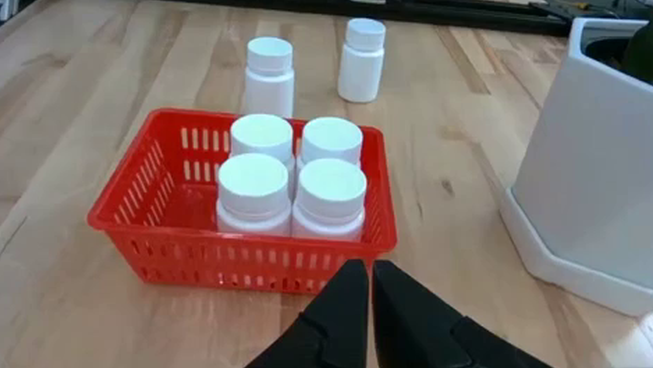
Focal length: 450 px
**Question:** Depth of the spot at (634, 278) from the viewer?
**Answer:** Somewhere near 10.2 inches.

**Question:** Give me the range from the camera to the basket seen at (241, 230).
**Answer:** Close to 9.2 inches.

**Question:** Estimate depth: the spot at (472, 112).
**Answer:** I'd say 18.2 inches.

**Question:** Looking at this photo, would you say the spot at (451, 283) is nearer to the camera than the spot at (176, 236)?
**Answer:** Nope

